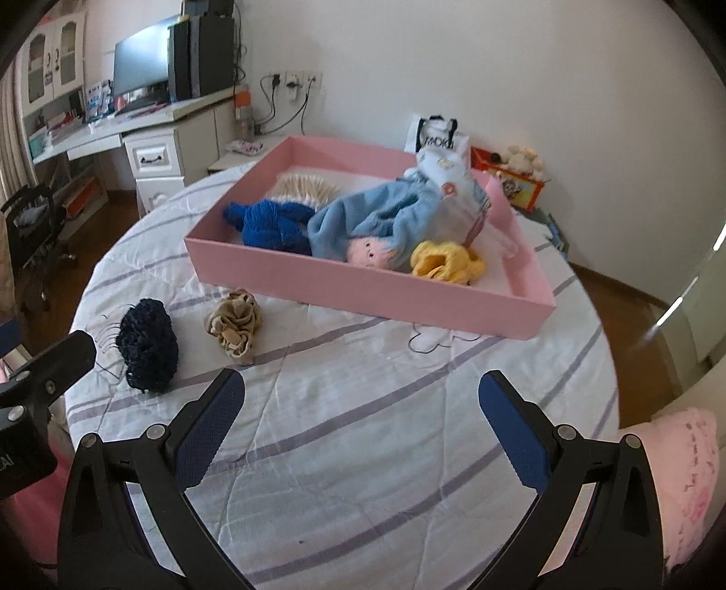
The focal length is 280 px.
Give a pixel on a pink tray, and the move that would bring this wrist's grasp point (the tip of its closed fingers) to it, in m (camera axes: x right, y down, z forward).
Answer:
[363,291], offset (0.001, -0.038, 0.060)

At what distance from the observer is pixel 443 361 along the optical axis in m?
0.187

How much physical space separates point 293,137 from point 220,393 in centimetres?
34.9

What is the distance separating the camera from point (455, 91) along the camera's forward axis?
3.121 feet

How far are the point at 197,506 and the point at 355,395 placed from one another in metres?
0.120

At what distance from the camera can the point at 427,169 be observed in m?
0.235

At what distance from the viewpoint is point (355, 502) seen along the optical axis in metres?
0.119

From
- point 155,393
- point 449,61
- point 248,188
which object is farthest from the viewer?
point 449,61

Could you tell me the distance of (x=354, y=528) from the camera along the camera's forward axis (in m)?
0.108

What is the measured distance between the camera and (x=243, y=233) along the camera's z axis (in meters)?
0.205

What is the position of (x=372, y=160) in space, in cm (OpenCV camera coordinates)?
(1.7, -17.7, 34.5)

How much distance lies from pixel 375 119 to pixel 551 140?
889 mm

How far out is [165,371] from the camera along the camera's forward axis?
0.141 m

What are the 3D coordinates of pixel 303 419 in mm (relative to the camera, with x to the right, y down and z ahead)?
(-33, 73, 149)

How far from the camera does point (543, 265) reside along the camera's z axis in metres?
0.283

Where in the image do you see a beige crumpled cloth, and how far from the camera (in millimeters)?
(234,325), 161 millimeters

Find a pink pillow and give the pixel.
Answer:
(690,481)

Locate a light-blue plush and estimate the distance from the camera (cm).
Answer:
[368, 218], 21.7 cm

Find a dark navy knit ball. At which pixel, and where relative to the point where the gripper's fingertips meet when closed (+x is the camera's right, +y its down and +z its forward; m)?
(148, 345), offset (-0.134, -0.004, 0.007)

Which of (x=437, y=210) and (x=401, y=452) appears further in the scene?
(x=437, y=210)

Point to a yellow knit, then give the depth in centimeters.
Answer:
[447, 263], 17.8 centimeters

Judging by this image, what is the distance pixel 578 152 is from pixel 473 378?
154.8cm

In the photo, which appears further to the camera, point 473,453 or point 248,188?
point 248,188
